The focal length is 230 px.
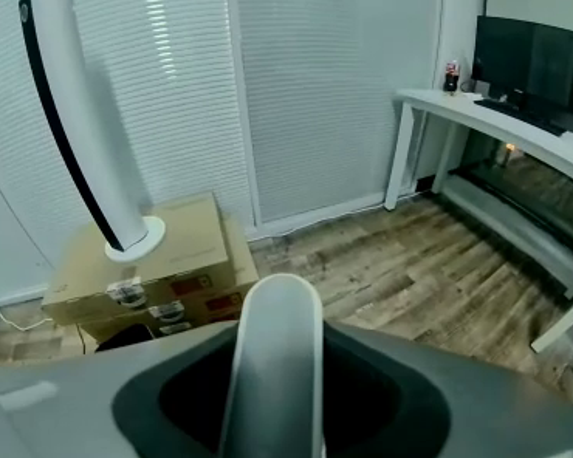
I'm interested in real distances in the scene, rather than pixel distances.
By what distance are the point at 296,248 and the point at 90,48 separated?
1.263 m

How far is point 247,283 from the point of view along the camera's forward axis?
80.2 cm

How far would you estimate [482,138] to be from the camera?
1604mm

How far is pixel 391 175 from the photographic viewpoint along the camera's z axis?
1355mm

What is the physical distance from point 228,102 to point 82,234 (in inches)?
33.11

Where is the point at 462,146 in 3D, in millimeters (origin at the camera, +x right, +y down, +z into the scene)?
(1398, -631, 1535)

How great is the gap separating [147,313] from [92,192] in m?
0.434

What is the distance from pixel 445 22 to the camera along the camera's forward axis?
89.0cm

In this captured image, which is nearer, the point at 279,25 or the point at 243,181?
the point at 279,25

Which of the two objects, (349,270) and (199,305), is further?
(349,270)

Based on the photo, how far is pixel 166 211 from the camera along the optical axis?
92.5cm

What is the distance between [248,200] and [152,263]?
580mm

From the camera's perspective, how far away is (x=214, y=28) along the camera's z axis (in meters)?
0.651

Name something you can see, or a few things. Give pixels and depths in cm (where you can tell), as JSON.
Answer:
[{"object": "white desk", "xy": [570, 152]}, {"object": "tower fan", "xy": [79, 118], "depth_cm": 44.8}, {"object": "monitor", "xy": [533, 65]}, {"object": "cardboard box", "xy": [152, 260], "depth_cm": 71.5}]

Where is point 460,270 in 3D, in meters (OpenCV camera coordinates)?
(0.923, 0.232, 1.084)

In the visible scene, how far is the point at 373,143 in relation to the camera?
49.29 inches

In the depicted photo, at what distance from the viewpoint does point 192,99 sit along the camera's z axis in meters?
0.782

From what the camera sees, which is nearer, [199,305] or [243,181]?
[199,305]
